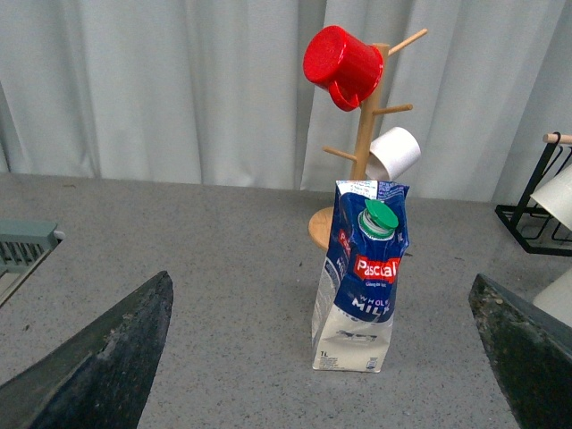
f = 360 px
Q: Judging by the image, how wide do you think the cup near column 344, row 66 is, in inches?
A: Approximately 3.6 in.
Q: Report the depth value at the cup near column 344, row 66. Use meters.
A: That's 0.392 m.
